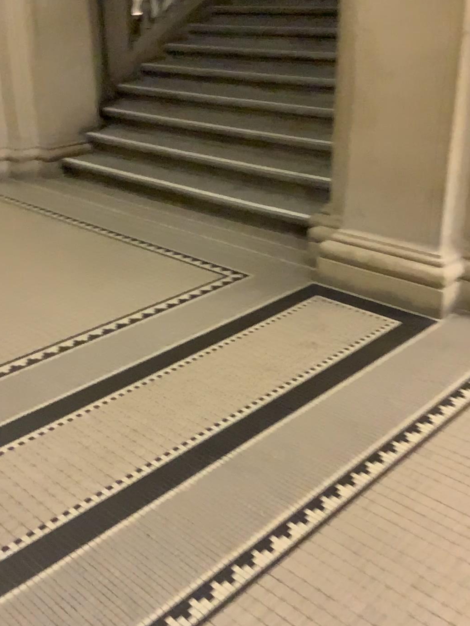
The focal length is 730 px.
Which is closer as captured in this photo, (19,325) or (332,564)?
(332,564)

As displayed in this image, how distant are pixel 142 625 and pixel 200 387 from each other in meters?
1.18

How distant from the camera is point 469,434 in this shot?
2535 millimetres

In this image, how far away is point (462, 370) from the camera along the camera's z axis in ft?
9.70

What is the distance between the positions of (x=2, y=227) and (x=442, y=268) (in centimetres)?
289

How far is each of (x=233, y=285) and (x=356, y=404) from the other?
130cm

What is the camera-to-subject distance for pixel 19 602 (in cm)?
185

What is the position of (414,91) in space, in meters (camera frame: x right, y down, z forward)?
(0.81, -1.00, 3.24)

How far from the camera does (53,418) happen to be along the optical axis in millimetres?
2659

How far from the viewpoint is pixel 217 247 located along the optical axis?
14.4 feet

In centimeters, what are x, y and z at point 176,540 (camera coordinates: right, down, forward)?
(-17, 64, 206)

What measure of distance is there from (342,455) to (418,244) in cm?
144

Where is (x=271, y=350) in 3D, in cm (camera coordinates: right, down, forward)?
(16, 16, 314)

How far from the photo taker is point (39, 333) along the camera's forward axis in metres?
3.31

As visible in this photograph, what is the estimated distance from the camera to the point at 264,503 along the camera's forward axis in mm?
2208

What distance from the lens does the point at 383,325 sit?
3349 mm

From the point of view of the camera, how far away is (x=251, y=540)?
206cm

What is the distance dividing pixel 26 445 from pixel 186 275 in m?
1.68

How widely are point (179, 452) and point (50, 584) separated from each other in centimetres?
67
